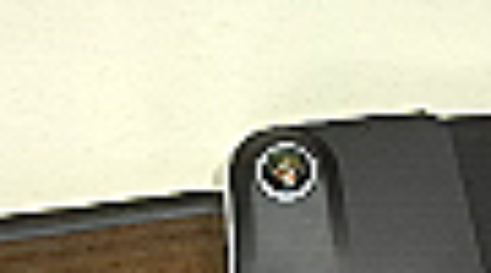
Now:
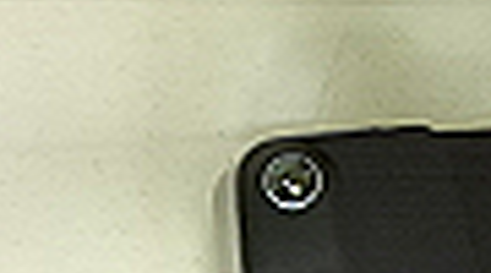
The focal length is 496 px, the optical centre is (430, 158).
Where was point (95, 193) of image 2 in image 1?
[95, 182]
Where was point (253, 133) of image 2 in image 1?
[255, 120]
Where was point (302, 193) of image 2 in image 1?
[297, 183]
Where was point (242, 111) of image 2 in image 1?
[243, 97]
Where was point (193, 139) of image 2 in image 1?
[194, 126]
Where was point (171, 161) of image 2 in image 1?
[172, 148]
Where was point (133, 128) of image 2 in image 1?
[133, 115]
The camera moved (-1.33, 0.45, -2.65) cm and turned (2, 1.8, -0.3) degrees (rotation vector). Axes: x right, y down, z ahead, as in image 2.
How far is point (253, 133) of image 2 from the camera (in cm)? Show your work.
Same point in image 1: (255, 120)
Lens distortion: small
With the camera's turn undone = (255, 120) rotated by (-2, -1.8, 0.3) degrees = (238, 136)
Parallax in x = 238 - 253 = -15 px
Pixels from centre = 238 - 430 = -192 px
Depth = (focal length * move right - pixels from centre * move ahead) / parallax = (496 * (-1.33) - (-192) * (-2.65)) / (-15) = (-659.68 - 508.8) / (-15) = -1168.48 / (-15) = 77.9 cm
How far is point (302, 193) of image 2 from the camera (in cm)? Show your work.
Same point in image 1: (297, 183)
Lens distortion: small
With the camera's turn undone = (297, 183) rotated by (-2, -1.8, 0.3) degrees = (280, 200)
Parallax in x = 280 - 302 = -22 px
Pixels from centre = 280 - 430 = -150 px
Depth = (focal length * move right - pixels from centre * move ahead) / parallax = (496 * (-1.33) - (-150) * (-2.65)) / (-22) = (-659.68 - 397.5) / (-22) = -1057.18 / (-22) = 48.1 cm
